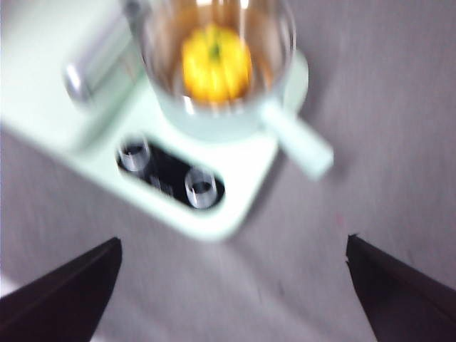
### What's the left-right, up-down, front-back correction to get the jaws on the pumpkin at (216, 63)? Use a full sentence.
In the end effector's own frame, reaching the pumpkin at (216, 63) takes a move of 2.0 cm left, 5.4 cm up and 27.0 cm forward.

